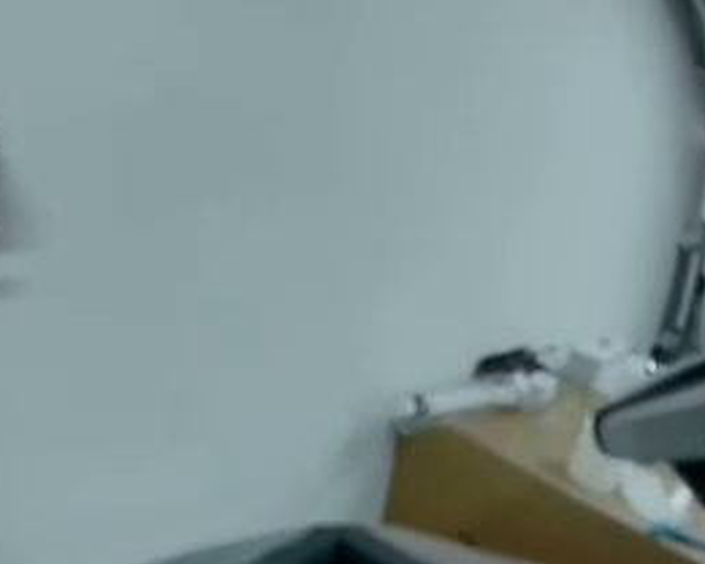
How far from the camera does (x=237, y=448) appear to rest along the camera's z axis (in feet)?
2.066

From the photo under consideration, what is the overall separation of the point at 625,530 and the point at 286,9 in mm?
920

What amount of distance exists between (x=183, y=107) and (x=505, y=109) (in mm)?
738

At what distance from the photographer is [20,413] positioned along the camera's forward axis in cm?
40.9

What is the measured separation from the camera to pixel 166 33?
0.449 meters

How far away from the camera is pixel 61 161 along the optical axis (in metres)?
0.406

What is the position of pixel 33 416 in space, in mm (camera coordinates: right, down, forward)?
(-409, 165, 421)

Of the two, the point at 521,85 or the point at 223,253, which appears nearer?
the point at 223,253

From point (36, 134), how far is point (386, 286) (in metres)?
0.601

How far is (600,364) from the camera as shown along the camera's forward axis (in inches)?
45.48

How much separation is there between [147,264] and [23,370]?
209mm

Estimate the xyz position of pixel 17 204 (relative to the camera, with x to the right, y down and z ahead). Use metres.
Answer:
(-0.378, -0.098, 0.383)

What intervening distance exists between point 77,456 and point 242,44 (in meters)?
0.612

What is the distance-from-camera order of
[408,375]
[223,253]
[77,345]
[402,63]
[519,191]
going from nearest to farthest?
[77,345], [223,253], [402,63], [408,375], [519,191]

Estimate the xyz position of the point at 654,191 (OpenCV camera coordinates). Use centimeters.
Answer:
(160.1, -51.3, 191.9)

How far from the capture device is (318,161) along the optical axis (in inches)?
24.75

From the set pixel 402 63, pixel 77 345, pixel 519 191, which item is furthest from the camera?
pixel 519 191

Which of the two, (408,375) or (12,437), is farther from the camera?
(408,375)

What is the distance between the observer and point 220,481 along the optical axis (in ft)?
2.028

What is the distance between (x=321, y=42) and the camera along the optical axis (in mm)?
586

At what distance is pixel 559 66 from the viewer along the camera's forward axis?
104.9 cm

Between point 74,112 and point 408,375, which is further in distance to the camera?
point 408,375

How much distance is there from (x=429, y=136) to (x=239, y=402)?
595mm
